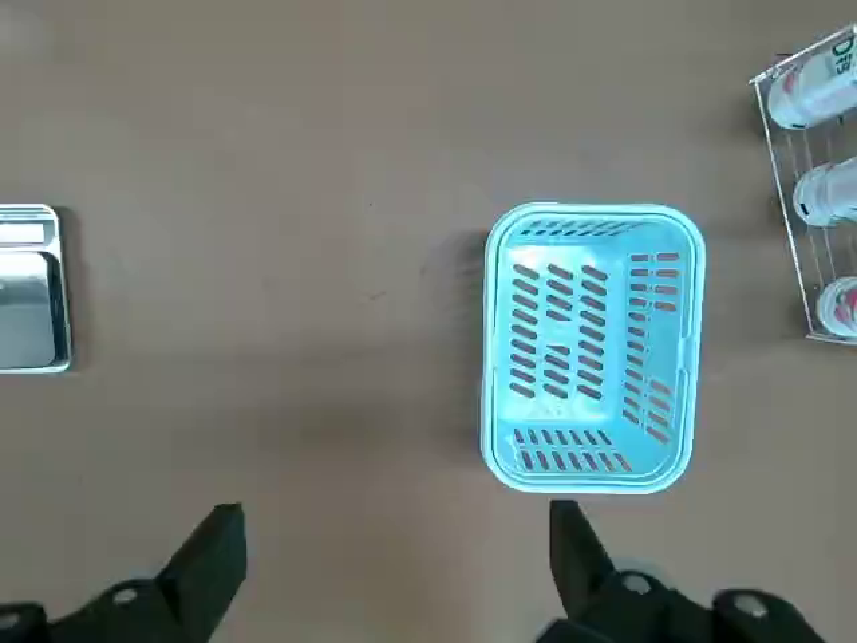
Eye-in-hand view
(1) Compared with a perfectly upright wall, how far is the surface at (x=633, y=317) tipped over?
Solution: 6 deg
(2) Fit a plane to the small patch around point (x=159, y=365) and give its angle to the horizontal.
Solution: 0 deg
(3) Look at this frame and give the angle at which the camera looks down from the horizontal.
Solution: 84 deg
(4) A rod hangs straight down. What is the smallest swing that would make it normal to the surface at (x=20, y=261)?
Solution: 2 deg
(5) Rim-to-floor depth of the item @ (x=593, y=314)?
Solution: 0.15 m
